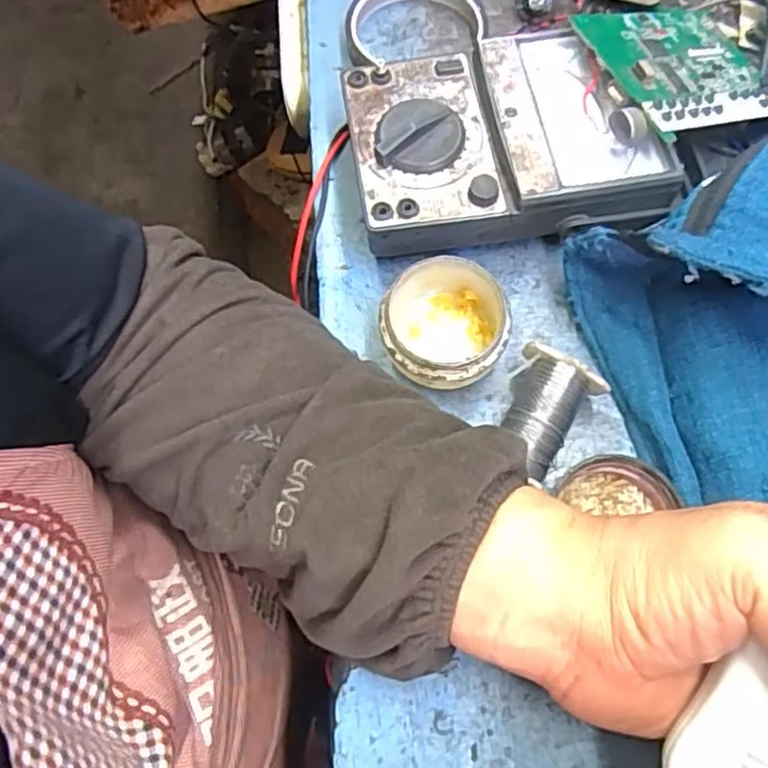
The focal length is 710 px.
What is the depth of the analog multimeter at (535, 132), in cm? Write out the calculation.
Edges: (364, 226), (686, 176)
Physical size ≈ 17.9 cm
Size in pixels = √((686 - 364)² + (226 - 176)²) = 326 px
Depth = focal length × physical size / size in pixels = 710 × 17.9 / 326 = 39.0 cm
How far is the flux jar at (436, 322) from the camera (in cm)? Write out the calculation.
Edges: (444, 255), (444, 390)
Physical size ≈ 6.8 cm
Size in pixels = 390 - 255 = 135 px
Depth = focal length × physical size / size in pixels = 710 × 6.8 / 135 = 35.8 cm
